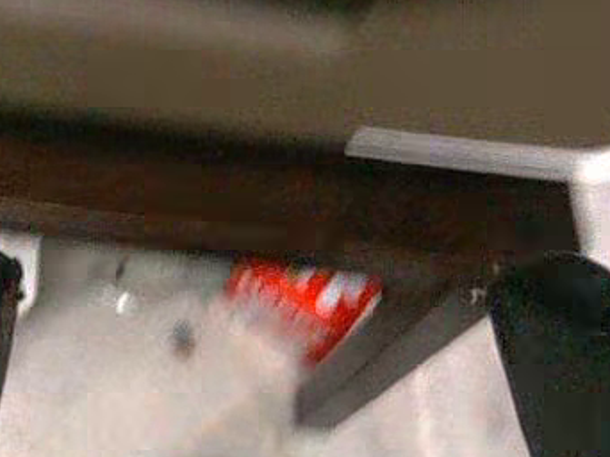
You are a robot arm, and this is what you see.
For this image, determine the depth of the spot at (x=156, y=340). In mm, please. It's 725 mm away.
Please report the distance between the lens and the red packet at (x=304, y=306). In mm, please. Somewhere near 678 mm.
how far away is the spot at (x=2, y=324) from the camera in this shot
In mm, please. Roughly 90 mm.
